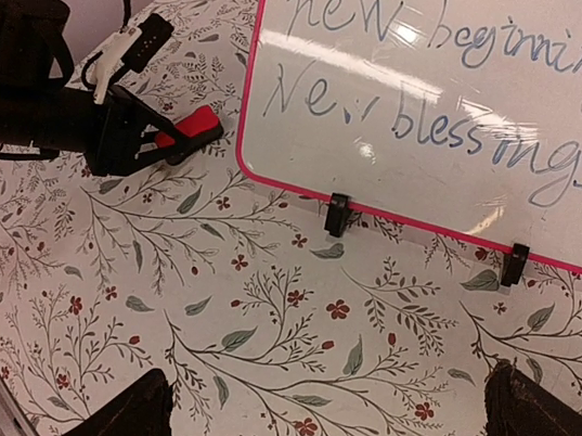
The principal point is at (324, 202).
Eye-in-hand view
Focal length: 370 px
> Using the camera's axis convention (x right, y down, z forward), give the vector in centimeters that goes from the gripper's fingertips to the small black clip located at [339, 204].
1.1, -5.0, 19.6
> With x right, y down, z forward as the camera axes, give the position of the red eraser relative to the gripper's fingertips in centimeters.
-12.7, -13.5, 27.0
